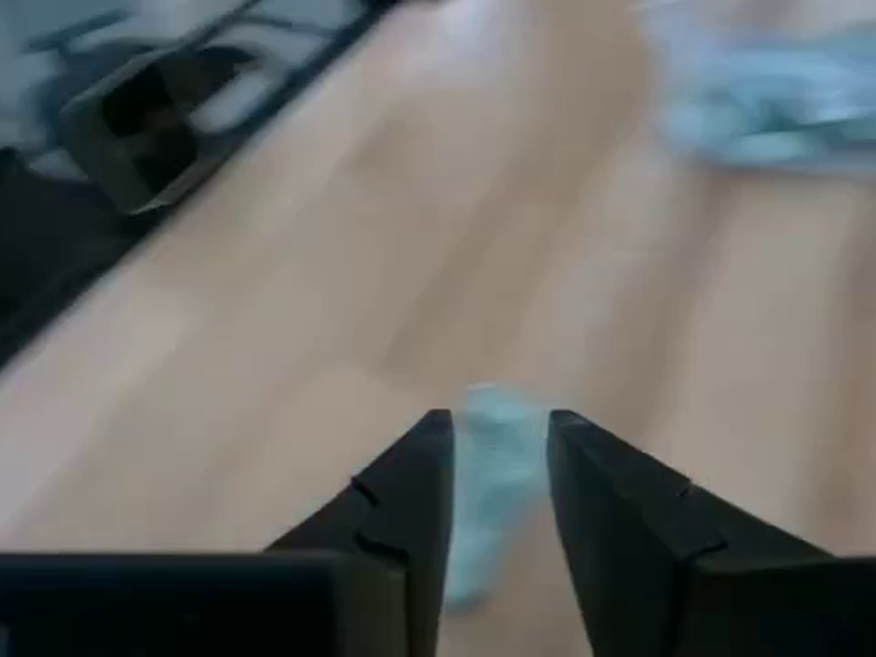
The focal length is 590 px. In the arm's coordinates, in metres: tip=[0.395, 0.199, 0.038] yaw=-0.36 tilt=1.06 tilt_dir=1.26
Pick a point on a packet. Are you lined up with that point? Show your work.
Packet: at (490, 457)
Going straight down, the gripper lands at: (503, 524)
Gap right in the picture ~ -0.002 m
Gap up in the picture ~ 0.017 m
Picture right, in the arm's axes = (cos(yaw), sin(yaw)) = (cos(-0.36), sin(-0.36)) = (0.936, -0.352)
Picture up, in the arm's axes = (-sin(yaw), cos(yaw)) = (0.352, 0.936)
Move = gap right * picture right + gap up * picture up = -0.002 * (0.936, -0.352) + 0.017 * (0.352, 0.936) = (0.004, 0.017) m
Goal = tip + move = (0.395, 0.199) + (0.004, 0.017) = (0.399, 0.216) m
Distance to move = sqrt(0.004**2 + 0.017**2) = 0.017 m
Lined up (within 0.02 m)? 0.017 < 0.02, so yes
